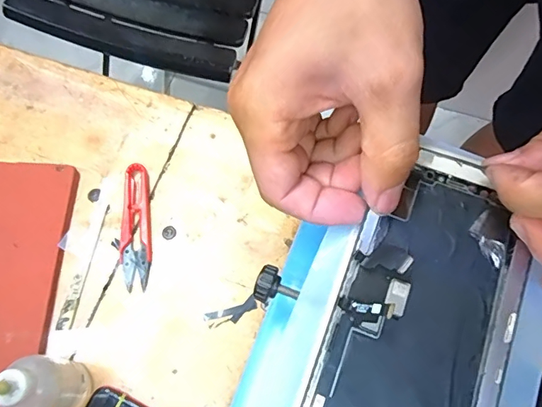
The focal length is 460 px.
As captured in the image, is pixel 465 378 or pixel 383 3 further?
pixel 465 378

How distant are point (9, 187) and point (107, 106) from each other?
106 mm

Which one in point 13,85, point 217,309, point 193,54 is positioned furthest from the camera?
point 193,54

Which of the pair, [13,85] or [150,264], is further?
[13,85]

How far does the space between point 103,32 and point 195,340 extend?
608mm

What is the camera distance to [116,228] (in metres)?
0.361

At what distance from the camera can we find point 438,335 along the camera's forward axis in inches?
8.03

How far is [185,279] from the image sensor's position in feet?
1.144

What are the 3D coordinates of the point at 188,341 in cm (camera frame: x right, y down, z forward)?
(-6.1, 10.1, 33.1)

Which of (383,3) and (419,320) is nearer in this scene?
(383,3)

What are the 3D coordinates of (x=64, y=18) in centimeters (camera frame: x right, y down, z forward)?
(-34.5, -30.9, 74.8)

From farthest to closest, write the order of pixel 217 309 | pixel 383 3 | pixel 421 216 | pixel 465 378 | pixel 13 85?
1. pixel 13 85
2. pixel 217 309
3. pixel 421 216
4. pixel 465 378
5. pixel 383 3

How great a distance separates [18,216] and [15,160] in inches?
2.12

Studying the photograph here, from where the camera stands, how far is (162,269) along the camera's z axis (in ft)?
1.147

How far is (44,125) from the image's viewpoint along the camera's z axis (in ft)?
1.293

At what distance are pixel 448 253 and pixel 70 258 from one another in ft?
0.893

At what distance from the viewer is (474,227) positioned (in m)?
0.223

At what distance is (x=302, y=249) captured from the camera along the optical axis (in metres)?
0.284

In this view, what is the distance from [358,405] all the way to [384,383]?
14 millimetres

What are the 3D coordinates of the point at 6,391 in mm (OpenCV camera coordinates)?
(-138, 97, 231)

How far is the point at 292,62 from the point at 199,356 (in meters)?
0.229

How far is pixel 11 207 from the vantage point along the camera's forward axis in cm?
35.6

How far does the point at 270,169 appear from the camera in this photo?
0.663 feet
